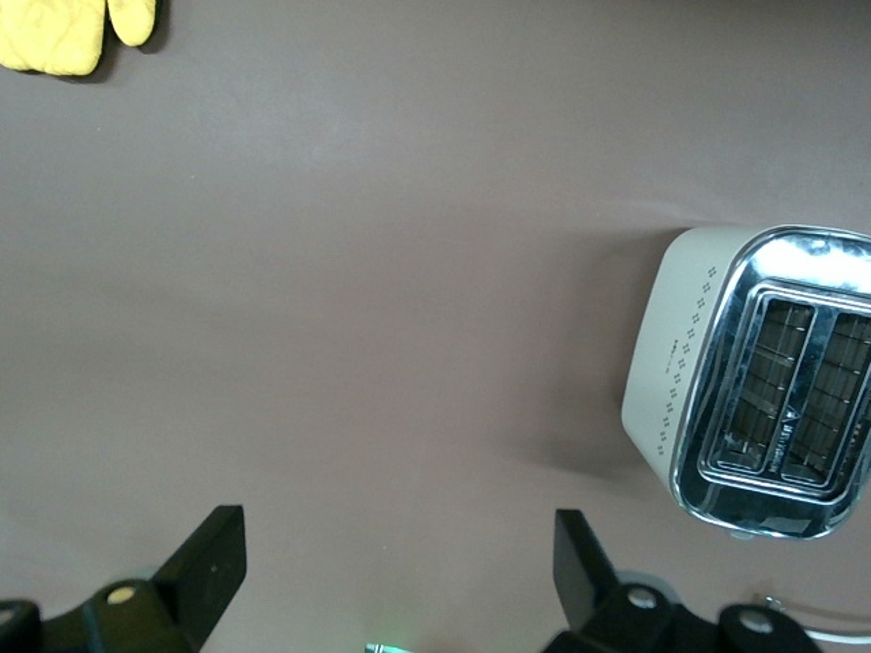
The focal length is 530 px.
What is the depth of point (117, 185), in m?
0.591
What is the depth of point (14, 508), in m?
0.682
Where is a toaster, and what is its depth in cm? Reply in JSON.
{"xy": [749, 414], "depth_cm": 43.6}
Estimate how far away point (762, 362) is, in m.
0.438
